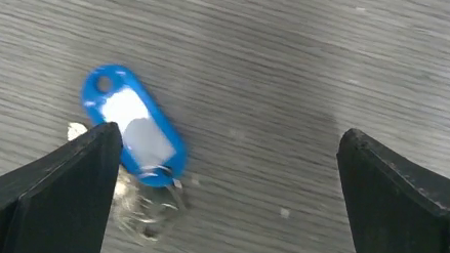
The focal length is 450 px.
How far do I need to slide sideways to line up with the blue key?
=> 4.0 cm to the left
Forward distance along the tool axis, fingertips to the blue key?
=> around 1.5 cm
